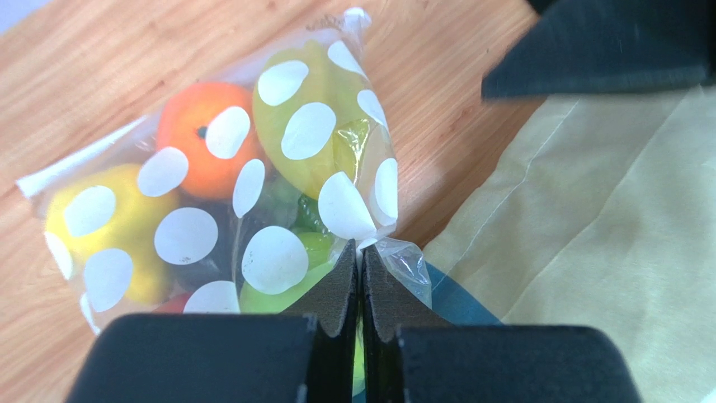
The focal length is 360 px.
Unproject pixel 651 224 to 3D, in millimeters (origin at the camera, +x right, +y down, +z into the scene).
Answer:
(134, 9, 167)

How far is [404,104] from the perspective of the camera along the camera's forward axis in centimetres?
29.4

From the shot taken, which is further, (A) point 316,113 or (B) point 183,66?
(B) point 183,66

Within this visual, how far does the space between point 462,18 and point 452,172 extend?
0.424ft

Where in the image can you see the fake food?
[197, 135]

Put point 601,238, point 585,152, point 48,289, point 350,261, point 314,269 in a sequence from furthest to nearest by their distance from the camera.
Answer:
point 48,289 > point 585,152 > point 601,238 > point 314,269 > point 350,261

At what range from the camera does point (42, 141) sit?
26.0cm

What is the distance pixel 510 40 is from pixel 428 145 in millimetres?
117

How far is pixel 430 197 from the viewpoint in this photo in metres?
0.294

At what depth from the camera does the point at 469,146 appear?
0.983 ft

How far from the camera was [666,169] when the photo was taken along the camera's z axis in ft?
0.571

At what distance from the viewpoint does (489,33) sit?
304 millimetres

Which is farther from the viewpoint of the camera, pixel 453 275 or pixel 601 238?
pixel 453 275

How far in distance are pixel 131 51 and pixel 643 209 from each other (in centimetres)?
34.3

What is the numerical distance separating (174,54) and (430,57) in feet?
0.657

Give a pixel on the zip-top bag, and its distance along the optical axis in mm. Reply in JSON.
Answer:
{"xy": [227, 190], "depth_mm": 176}

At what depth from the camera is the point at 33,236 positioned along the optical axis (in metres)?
0.257

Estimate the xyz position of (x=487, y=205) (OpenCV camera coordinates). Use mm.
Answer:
(78, 0, 228)

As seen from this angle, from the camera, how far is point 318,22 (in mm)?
287
